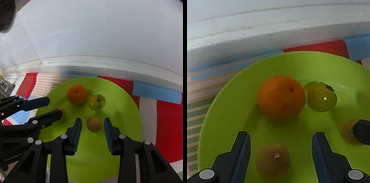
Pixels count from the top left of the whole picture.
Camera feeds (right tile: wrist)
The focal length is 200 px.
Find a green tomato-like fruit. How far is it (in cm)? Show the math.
Location: (322, 96)
Opposite edges: (319, 82), (323, 112)
Span in the image = √((323 − 319)² + (112 − 82)²) = 30 px
True span ≈ 2.8 cm
Distance from the camera = focal length × true span / span in the image = 200 × 2.8 / 30 = 18.7 cm
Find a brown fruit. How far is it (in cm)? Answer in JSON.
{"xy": [273, 160], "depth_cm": 13.8}
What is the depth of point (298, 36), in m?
0.219
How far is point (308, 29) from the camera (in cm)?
21.7
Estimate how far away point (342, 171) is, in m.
0.082
